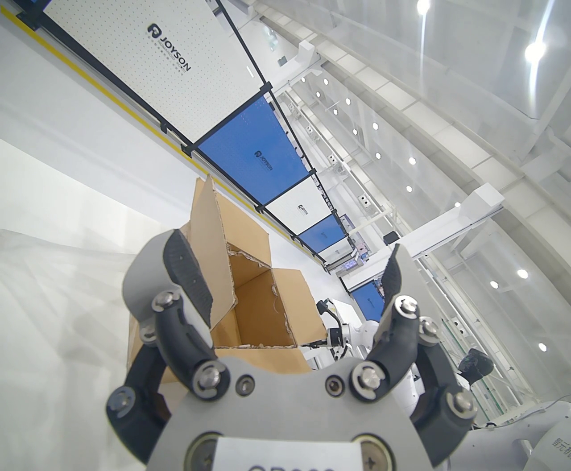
Relative to the camera, is the point at <366, 11> farther off than the point at <378, 179>? (yes/no) -> No
Need depth of the box at <262, 303> from the camera. Measure in m. Tell me briefly. -> Roughly 0.57 meters.
What is the depth value of the point at <482, 56> (m)? Tell me briefly. -> It's roughly 3.21 meters from the lens.
